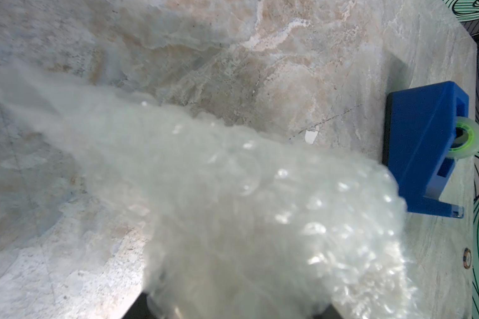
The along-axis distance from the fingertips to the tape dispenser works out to 16.6 cm.
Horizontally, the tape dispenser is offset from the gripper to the right.
